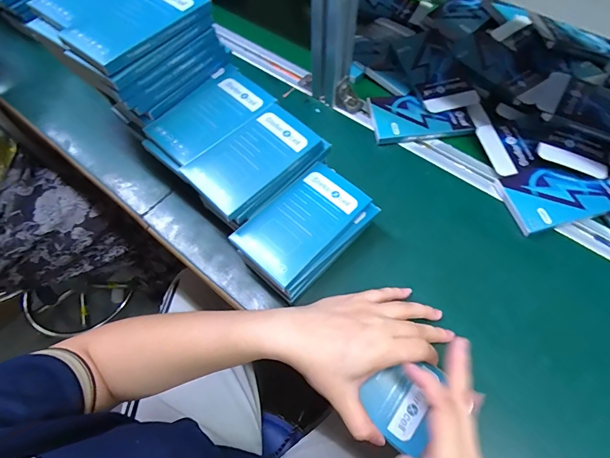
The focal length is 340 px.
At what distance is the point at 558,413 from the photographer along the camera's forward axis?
1.007ft

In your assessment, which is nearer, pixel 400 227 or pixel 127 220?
pixel 400 227

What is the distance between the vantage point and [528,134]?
1.432 ft

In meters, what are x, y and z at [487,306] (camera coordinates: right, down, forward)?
(0.190, 0.081, 0.357)

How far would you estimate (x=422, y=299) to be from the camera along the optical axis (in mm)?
358

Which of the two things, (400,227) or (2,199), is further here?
(2,199)

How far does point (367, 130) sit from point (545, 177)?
226 mm

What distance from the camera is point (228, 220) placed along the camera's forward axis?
328 millimetres

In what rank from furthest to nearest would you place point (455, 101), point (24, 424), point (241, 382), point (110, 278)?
point (110, 278) → point (241, 382) → point (455, 101) → point (24, 424)

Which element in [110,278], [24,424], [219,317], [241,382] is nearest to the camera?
[24,424]

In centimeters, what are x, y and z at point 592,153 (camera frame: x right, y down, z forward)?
(33.9, -9.0, 40.2)

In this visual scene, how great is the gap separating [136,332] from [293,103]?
1.168 ft

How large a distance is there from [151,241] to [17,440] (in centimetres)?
50.9

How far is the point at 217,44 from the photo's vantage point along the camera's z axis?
0.40m

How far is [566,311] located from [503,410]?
0.394 feet

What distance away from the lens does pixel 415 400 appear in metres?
0.30

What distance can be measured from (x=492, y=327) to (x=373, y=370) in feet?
0.48

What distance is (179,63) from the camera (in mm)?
370

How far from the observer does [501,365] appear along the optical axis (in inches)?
12.95

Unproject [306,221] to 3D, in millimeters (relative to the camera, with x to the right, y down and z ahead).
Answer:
(2, -8, 345)

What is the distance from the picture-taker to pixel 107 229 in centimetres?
62.6

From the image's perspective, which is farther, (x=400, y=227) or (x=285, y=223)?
(x=400, y=227)

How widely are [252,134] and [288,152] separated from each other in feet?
0.15
